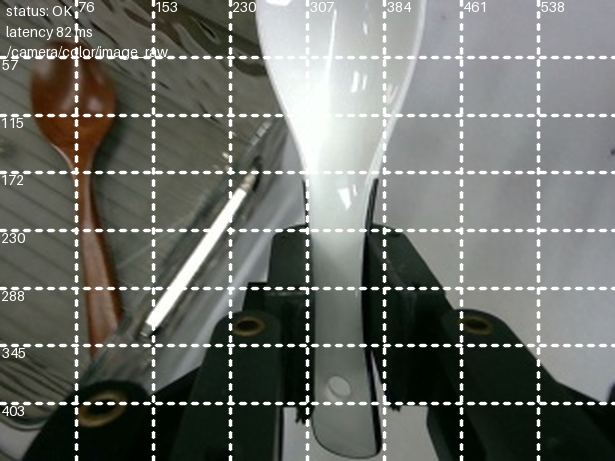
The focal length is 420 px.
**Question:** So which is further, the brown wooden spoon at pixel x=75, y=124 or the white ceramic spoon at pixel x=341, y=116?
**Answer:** The brown wooden spoon

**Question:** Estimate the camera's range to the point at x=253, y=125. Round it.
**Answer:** 22 cm

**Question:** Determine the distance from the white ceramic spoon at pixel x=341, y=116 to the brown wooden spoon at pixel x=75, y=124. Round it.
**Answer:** 18 cm

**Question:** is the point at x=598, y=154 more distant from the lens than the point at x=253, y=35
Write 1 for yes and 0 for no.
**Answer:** 1

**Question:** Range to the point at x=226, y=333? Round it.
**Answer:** 6 cm

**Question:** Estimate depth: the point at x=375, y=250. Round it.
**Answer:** 8 cm

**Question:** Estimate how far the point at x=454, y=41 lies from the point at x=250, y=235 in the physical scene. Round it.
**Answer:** 20 cm

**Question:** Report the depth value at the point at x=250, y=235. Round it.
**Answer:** 22 cm

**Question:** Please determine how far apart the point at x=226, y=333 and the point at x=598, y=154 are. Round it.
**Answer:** 30 cm

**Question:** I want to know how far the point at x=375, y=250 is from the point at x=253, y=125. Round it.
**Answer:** 15 cm

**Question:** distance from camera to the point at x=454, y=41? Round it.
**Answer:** 29 cm

